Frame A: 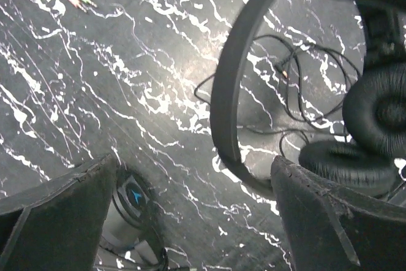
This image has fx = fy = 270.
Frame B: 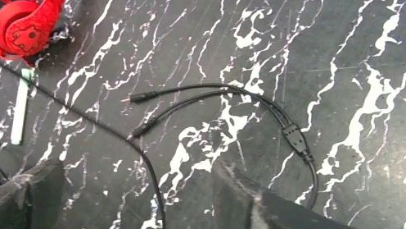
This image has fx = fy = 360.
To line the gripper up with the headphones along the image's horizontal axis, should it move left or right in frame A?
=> right
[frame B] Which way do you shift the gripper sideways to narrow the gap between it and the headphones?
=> left
